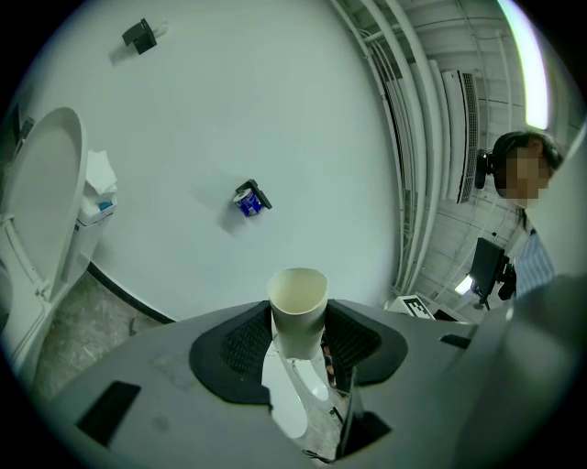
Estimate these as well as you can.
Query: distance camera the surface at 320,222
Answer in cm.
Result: 103.0 cm
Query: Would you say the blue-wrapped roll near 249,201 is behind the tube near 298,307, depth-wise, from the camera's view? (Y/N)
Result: Y
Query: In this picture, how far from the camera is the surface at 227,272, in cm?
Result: 79.4 cm
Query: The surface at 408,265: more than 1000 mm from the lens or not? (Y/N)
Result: Y
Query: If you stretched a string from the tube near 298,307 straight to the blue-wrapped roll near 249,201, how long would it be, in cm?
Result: 57.8 cm
